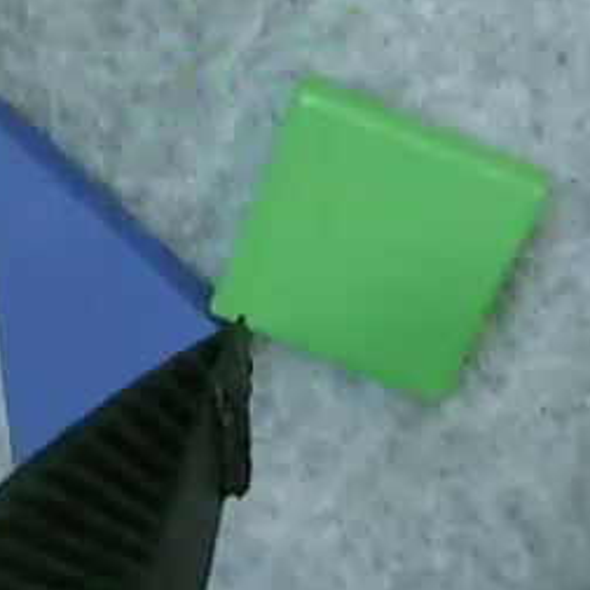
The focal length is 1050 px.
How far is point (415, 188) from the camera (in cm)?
13.8
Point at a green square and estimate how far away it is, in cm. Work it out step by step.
Pixel: (385, 230)
Edge pixels: (257, 192), (498, 287)
Size in the image = sqrt((498 - 257)^2 + (287 - 192)^2) = 259 px
Real size: about 3.5 cm
Distance = focal length * real size / size in the image = 1050 * 3.5 / 259 = 14.2 cm
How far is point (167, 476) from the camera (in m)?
0.105
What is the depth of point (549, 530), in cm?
16.6
